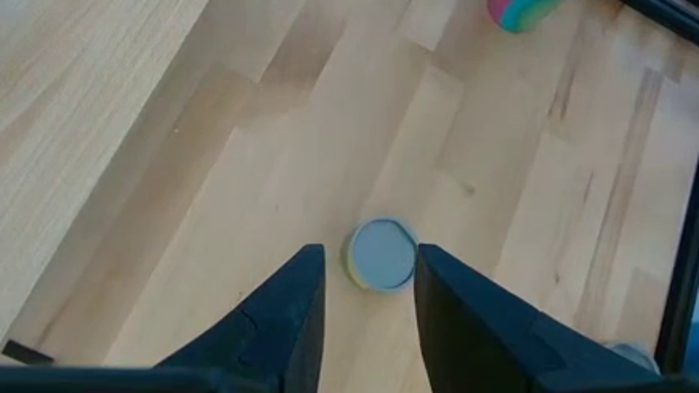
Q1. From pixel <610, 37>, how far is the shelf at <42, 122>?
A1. 23.6 inches

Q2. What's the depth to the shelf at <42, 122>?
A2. 11.5 inches

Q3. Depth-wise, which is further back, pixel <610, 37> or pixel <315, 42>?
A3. Pixel <610, 37>

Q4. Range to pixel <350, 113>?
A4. 20.0 inches

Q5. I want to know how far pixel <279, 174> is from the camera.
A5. 18.8 inches

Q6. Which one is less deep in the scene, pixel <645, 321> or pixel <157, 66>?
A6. Pixel <157, 66>

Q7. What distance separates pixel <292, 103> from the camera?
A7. 19.5 inches

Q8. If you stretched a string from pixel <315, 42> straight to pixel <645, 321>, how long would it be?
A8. 17.3 inches

